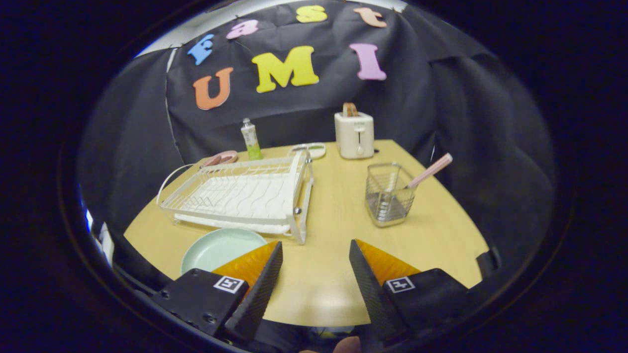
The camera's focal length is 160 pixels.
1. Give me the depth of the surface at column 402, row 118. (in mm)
703 millimetres
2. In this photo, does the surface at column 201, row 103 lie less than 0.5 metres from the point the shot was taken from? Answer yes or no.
no
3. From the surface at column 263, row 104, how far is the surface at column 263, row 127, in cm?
15.0 centimetres
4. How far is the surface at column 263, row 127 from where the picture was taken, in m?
0.803 metres
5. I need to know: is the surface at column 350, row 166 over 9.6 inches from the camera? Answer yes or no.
yes
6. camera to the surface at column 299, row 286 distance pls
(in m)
0.170 metres
